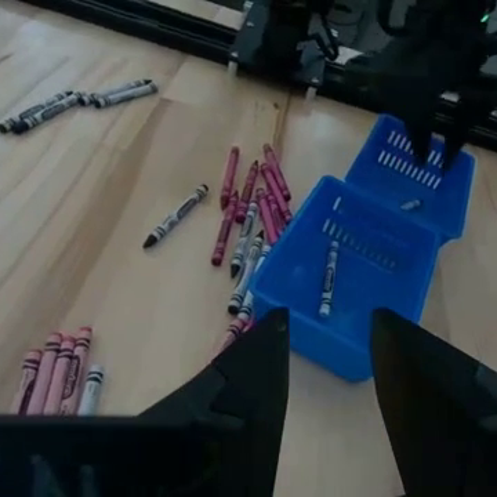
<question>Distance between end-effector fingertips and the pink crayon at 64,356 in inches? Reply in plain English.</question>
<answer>Estimated at 9.2 inches.</answer>
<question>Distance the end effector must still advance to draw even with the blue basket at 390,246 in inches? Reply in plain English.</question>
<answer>11.3 inches from the fingertips.</answer>
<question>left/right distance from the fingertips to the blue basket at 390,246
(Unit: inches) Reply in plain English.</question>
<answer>I'd say 3.0 inches right.</answer>
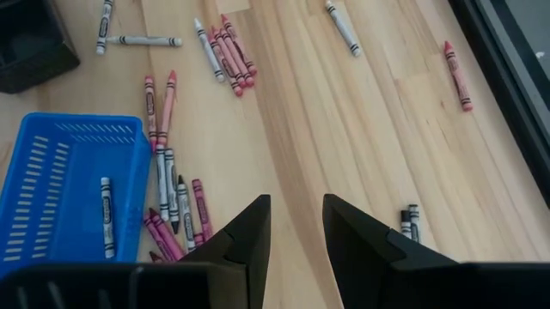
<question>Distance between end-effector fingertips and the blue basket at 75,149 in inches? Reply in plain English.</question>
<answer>Estimated at 11.9 inches.</answer>
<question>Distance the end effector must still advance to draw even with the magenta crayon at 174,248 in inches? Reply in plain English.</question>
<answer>5.3 inches from the fingertips.</answer>
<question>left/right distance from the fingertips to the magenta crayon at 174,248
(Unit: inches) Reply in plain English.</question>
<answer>I'd say 4.3 inches left.</answer>
